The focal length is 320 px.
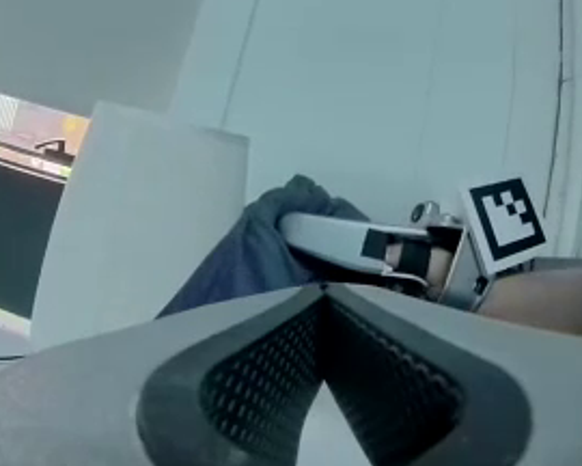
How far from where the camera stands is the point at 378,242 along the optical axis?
0.213m

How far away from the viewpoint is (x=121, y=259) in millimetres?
204

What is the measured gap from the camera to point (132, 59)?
64.3cm

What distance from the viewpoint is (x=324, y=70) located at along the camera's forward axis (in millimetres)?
593

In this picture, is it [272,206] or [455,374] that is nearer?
[455,374]

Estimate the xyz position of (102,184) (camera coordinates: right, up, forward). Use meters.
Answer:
(-0.119, 0.025, 0.195)

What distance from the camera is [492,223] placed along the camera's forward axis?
19.6cm

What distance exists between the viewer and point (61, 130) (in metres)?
0.885

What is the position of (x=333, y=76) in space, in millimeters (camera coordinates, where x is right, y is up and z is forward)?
(82, 314, 600)

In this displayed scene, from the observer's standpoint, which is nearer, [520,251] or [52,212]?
[520,251]

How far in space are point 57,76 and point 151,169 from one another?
0.691 m

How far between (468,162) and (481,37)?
34.5 cm

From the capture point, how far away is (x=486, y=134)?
722mm

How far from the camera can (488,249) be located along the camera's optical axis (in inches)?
7.60

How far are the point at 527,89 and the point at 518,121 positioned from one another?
0.359 feet

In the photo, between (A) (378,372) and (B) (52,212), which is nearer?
(A) (378,372)

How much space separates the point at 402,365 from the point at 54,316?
23.0 centimetres

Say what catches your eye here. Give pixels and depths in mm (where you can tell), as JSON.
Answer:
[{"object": "cloth", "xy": [272, 234]}, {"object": "shade", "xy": [130, 216], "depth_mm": 198}]
